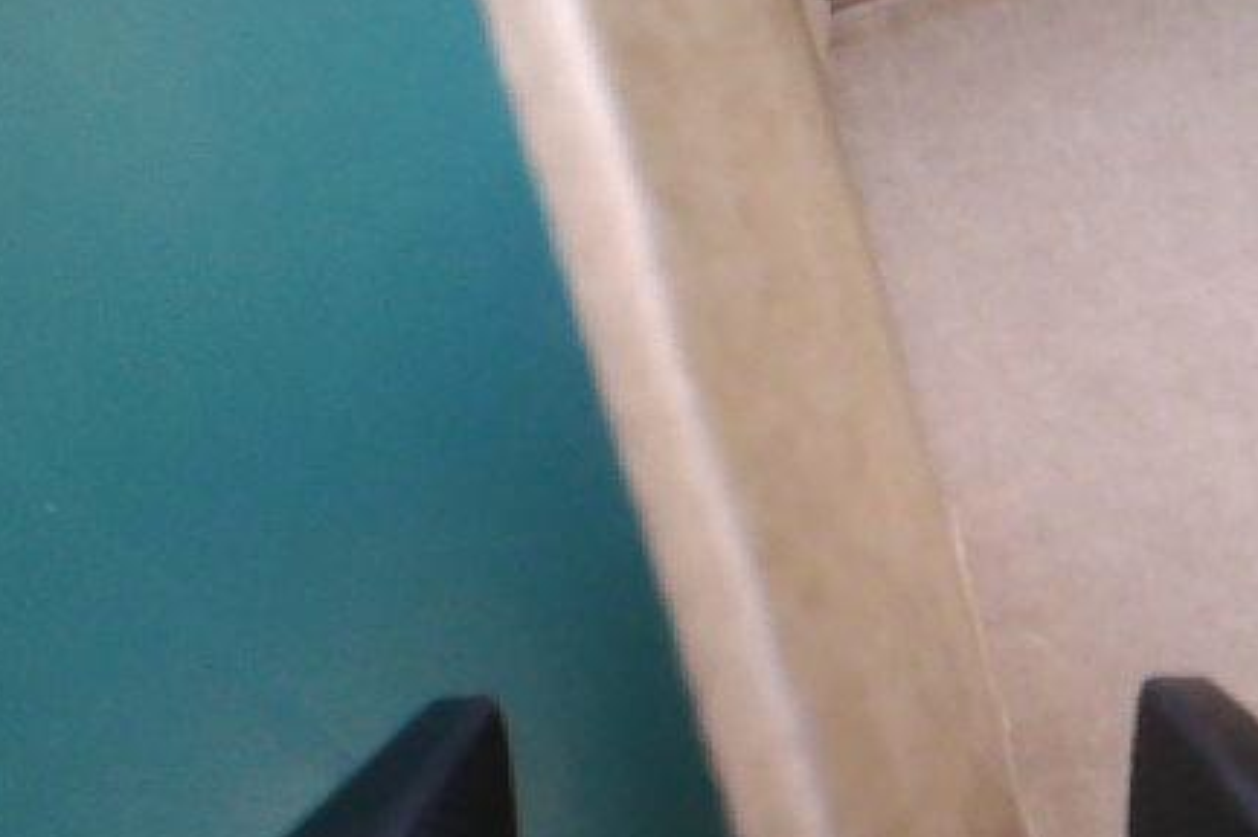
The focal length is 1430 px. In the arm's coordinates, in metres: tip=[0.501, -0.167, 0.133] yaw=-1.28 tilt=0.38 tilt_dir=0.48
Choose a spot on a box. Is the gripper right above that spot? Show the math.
Box: pixel (1149, 236)
Going straight down, the gripper lands at: (848, 692)
Offset right in the image ≈ 0.034 m
Offset up in the image ≈ 0.049 m
Image right, in the arm's axes = (cos(yaw), sin(yaw)) = (cos(-1.28), sin(-1.28)) = (0.287, -0.958)
Image up, in the arm's axes = (-sin(yaw), cos(yaw)) = (0.958, 0.287)
Move = offset right × image right + offset up × image up = 0.034 × (0.287, -0.958) + 0.049 × (0.958, 0.287) = (0.057, -0.019) m
Target = tip + move = (0.501, -0.167) + (0.057, -0.019) = (0.558, -0.186) m
Length of the move = √(0.057² + (-0.019)²) = 0.060 m
Lined up (within 0.02 m)? 0.060 ≥ 0.02, so no
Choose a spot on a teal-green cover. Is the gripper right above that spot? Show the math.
Teal-green cover: pixel (251, 457)
Going straight down, the gripper lands at: (848, 692)
Offset right in the image ≈ -0.071 m
Offset up in the image ≈ 0.028 m
Image right, in the arm's axes = (cos(yaw), sin(yaw)) = (cos(-1.28), sin(-1.28)) = (0.287, -0.958)
Image up, in the arm's axes = (-sin(yaw), cos(yaw)) = (0.958, 0.287)
Move = offset right × image right + offset up × image up = -0.071 × (0.287, -0.958) + 0.028 × (0.958, 0.287) = (0.006, 0.076) m
Target = tip + move = (0.501, -0.167) + (0.006, 0.076) = (0.507, -0.091) m
Length of the move = √(0.006² + 0.076²) = 0.076 m
Lined up (within 0.02 m)? 0.076 ≥ 0.02, so no
